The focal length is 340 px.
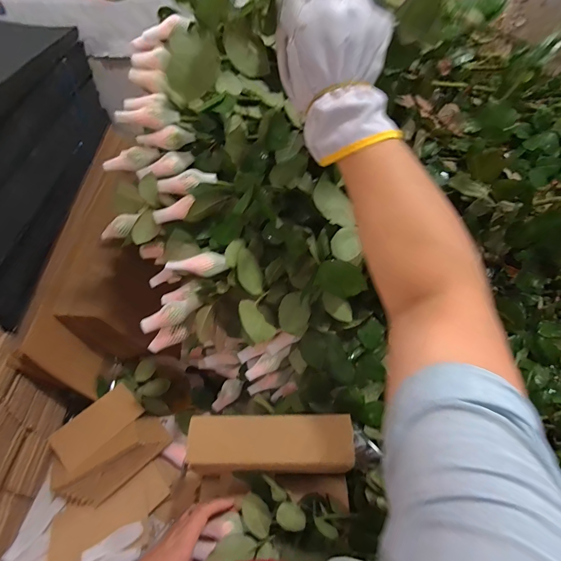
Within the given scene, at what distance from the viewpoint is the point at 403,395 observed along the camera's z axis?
22.7 centimetres

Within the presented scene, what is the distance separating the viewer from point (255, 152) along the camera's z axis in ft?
1.575

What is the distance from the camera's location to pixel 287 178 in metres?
0.479

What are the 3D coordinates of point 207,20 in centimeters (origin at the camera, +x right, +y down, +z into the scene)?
(-6.8, -24.3, 32.1)

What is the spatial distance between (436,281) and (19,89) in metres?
0.653

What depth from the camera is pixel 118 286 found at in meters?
0.597

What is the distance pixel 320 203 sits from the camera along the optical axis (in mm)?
456

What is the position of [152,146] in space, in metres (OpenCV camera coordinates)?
(-0.188, -0.198, 0.507)

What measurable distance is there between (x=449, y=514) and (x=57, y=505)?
2.063 ft

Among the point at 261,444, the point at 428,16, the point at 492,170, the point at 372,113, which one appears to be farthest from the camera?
the point at 492,170

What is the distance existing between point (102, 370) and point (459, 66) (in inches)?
31.84

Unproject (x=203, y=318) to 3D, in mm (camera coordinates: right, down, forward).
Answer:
(-99, 49, 443)

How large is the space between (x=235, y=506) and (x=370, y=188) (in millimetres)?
425

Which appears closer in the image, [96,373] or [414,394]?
[414,394]

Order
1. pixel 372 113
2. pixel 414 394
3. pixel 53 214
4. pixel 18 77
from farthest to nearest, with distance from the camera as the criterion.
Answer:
pixel 53 214 → pixel 18 77 → pixel 372 113 → pixel 414 394

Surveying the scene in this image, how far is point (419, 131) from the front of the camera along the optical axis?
533 mm

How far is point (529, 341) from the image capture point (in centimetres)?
62.4

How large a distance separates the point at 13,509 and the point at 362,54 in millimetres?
741

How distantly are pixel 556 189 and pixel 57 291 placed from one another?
0.859 meters

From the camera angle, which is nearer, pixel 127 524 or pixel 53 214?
pixel 127 524

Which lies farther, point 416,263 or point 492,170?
point 492,170

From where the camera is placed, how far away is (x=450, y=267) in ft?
0.838

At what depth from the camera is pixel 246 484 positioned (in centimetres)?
49.1
